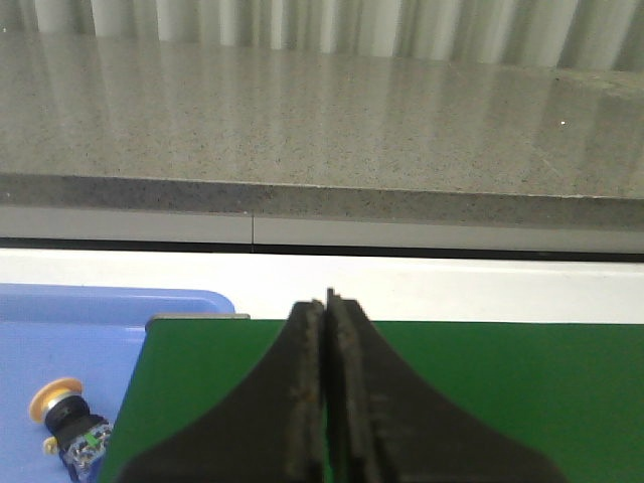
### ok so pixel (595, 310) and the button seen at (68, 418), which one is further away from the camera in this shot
Pixel (595, 310)

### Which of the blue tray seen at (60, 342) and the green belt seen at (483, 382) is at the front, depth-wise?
The green belt

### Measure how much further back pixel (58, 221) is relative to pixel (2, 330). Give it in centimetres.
10.9 cm

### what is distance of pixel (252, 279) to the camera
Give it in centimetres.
55.2 cm

